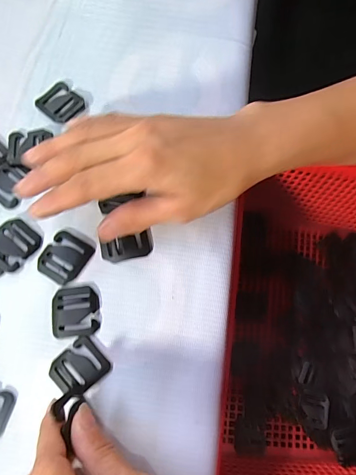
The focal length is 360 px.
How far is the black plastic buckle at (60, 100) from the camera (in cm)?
29.1
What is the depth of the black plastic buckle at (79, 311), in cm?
25.2
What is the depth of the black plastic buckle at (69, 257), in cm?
26.0
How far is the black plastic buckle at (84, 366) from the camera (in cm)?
24.1
